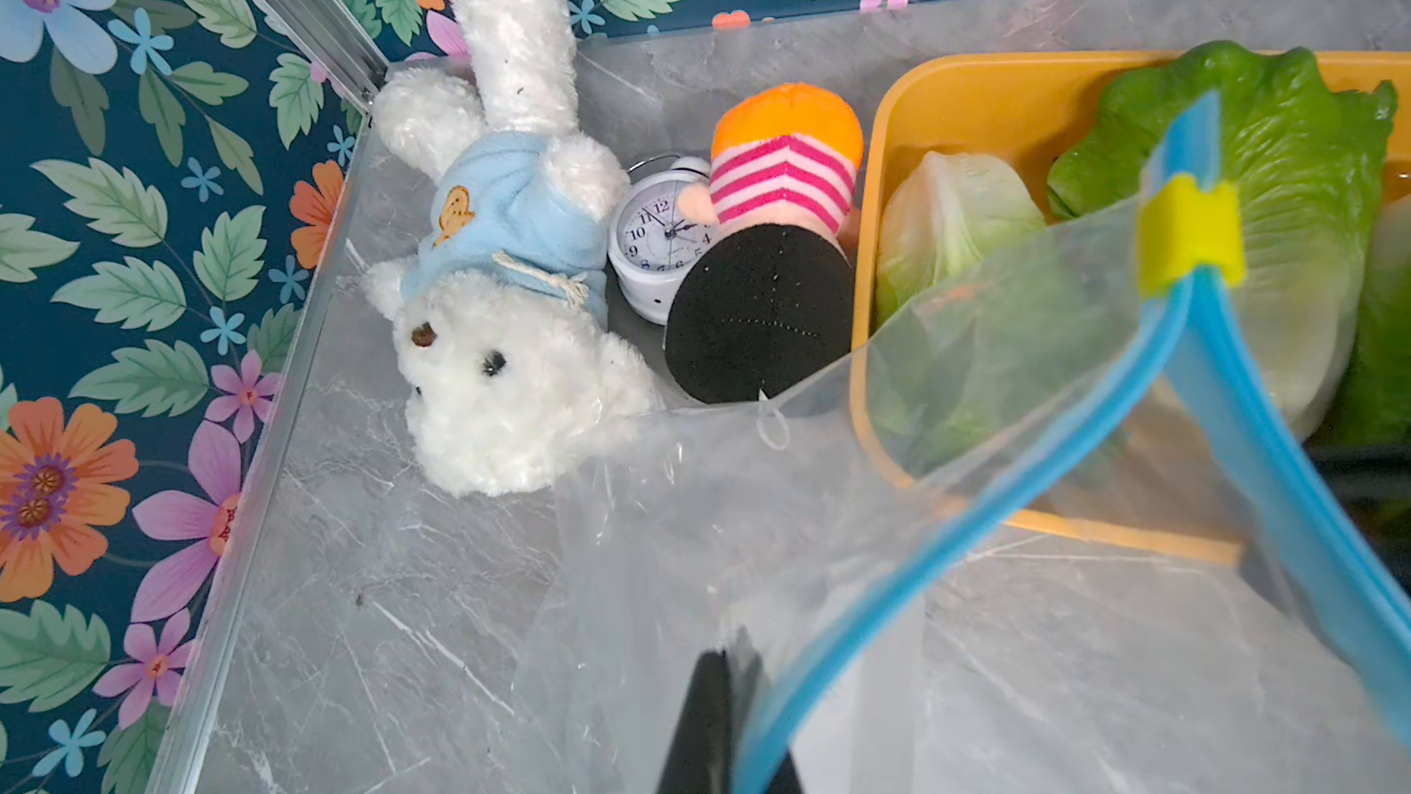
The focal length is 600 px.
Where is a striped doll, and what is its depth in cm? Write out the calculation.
Location: (759, 319)
Edges: (751, 399), (779, 87)
Apparent size = sqrt((779 - 751)^2 + (399 - 87)^2) = 313 px
True size: about 15.9 cm
Depth = focal length * true size / apparent size = 600 * 15.9 / 313 = 30.5 cm
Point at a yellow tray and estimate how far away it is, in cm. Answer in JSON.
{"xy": [1008, 100], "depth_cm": 36.4}
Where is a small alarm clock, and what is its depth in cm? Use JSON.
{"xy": [657, 244], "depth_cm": 37.5}
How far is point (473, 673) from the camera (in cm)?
33.8
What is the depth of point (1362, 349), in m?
0.274
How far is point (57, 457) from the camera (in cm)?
34.9
